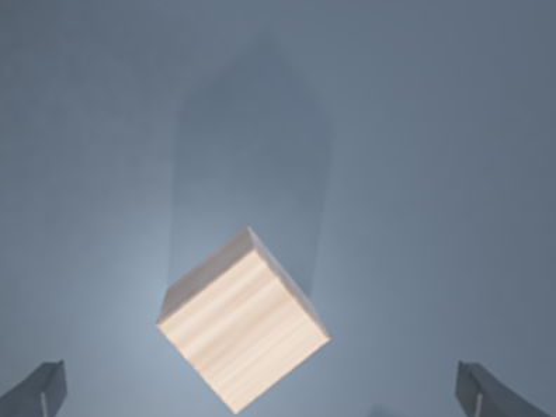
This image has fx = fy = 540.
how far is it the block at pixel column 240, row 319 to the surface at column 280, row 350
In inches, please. 0.7
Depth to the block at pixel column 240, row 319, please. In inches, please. 7.8
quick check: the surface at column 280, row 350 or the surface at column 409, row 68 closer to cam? surface at column 280, row 350
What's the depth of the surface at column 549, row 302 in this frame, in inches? 10.3
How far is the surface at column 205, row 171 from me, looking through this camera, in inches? 9.2
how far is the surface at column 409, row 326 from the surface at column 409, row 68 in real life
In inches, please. 4.6
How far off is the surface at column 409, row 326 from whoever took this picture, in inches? 10.0
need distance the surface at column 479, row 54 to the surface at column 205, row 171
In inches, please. 5.1
